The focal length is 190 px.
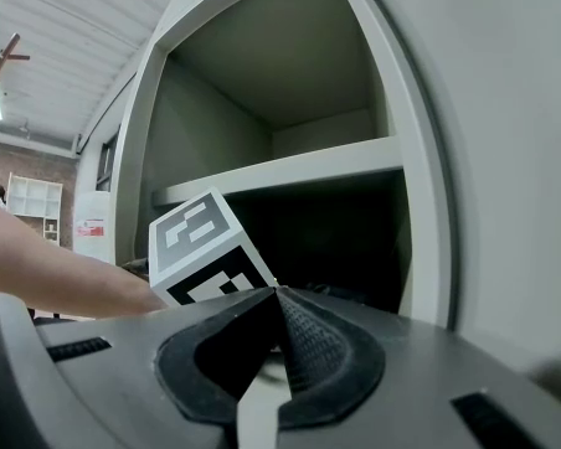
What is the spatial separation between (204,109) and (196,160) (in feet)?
0.34

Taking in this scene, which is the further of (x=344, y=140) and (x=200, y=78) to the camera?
(x=344, y=140)

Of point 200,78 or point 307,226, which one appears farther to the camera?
point 307,226

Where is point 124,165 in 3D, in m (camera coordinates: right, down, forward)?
(-0.172, -0.059, 0.163)

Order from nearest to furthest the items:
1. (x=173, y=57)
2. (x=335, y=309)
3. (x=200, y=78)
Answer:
1. (x=335, y=309)
2. (x=173, y=57)
3. (x=200, y=78)

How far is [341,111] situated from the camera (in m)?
0.43

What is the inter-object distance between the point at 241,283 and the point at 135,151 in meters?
0.19

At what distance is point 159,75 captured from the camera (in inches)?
7.01

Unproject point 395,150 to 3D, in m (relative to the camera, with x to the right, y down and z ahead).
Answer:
(0.072, -0.044, 0.100)

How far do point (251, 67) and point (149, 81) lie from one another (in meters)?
0.18

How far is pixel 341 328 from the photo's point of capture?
2.74 inches

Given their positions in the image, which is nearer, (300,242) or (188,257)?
(188,257)

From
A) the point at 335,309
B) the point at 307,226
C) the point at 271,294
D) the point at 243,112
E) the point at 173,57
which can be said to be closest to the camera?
the point at 335,309

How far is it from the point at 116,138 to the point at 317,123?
3.35m

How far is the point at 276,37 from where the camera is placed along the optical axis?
20.1cm

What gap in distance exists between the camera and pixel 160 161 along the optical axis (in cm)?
22.5

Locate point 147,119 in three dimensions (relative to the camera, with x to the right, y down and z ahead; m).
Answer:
(-0.165, -0.124, 0.177)

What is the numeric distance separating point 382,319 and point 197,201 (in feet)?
0.46

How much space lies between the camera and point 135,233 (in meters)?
0.18

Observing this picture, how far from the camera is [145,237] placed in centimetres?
20.5

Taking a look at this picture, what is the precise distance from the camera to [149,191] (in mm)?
213

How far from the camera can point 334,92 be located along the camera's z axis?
1.140 feet

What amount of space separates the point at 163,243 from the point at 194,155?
0.708 ft
